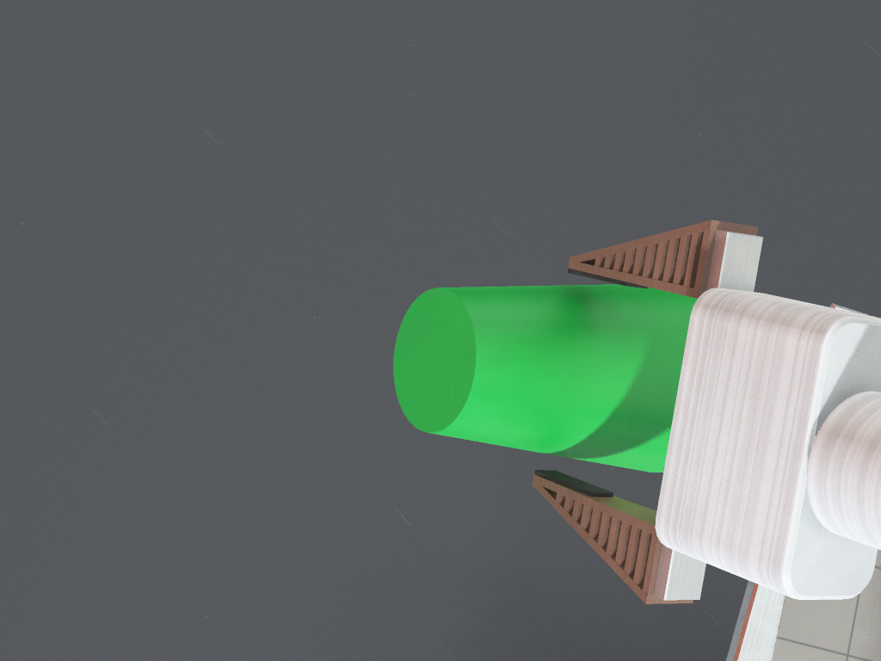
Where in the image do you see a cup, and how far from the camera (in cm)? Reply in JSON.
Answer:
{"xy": [546, 368], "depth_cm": 60.7}

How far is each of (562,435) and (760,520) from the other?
113mm

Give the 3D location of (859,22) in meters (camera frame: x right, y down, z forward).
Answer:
(0.419, -0.308, 1.762)

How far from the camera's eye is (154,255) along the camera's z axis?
1682 millimetres

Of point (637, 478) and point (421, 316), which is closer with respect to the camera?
point (421, 316)

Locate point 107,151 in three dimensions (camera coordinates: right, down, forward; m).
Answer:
(-0.323, -0.174, 1.711)

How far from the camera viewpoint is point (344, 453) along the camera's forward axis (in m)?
1.633

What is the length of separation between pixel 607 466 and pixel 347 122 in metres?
0.421

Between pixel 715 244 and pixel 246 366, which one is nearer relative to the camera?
pixel 715 244

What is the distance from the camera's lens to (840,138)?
172.7cm

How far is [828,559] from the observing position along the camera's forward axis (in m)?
0.524

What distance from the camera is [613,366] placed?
2.036ft

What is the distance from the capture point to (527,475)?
5.347 ft

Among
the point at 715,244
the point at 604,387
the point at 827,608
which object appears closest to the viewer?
the point at 715,244

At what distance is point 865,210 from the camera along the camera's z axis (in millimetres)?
1707

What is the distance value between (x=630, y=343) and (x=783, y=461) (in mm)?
117

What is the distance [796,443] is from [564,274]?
1.172 m

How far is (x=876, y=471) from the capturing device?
0.487 metres
